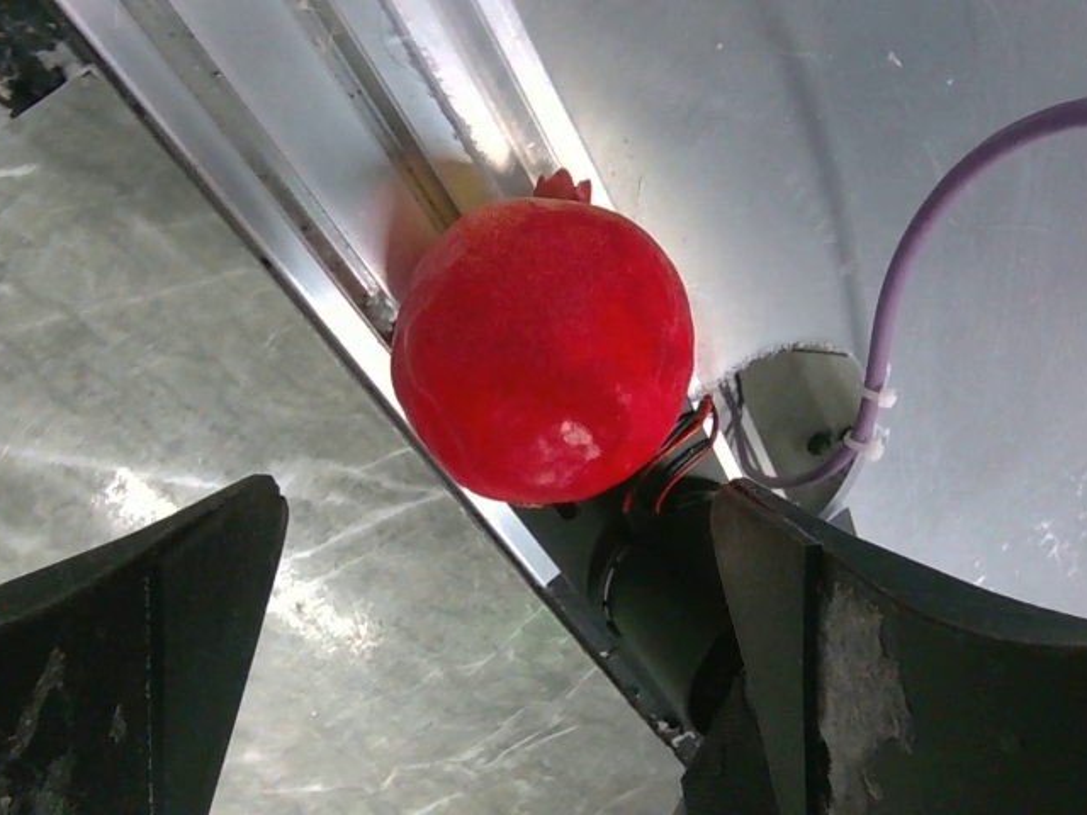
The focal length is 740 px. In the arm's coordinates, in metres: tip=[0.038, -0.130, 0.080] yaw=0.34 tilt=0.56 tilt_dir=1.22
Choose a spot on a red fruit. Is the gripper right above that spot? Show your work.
Red fruit: at (544, 352)
Where the gripper would land: (407, 361)
Gap right in the image ≈ 0.014 m
Gap up in the image ≈ 0.026 m
Image right, in the arm's axes = (cos(yaw), sin(yaw)) = (cos(0.34), sin(0.34)) = (0.943, 0.333)
Image up, in the arm's axes = (-sin(yaw), cos(yaw)) = (-0.333, 0.943)
Move = gap right * image right + gap up * image up = 0.014 * (0.943, 0.333) + 0.026 * (-0.333, 0.943) = (0.005, 0.029) m
Goal = tip + move = (0.038, -0.130) + (0.005, 0.029) = (0.043, -0.101) m
Length of the move = sqrt(0.005^2 + 0.029^2) = 0.029 m
Lined up (within 0.02 m)? 0.029 >= 0.02, so no
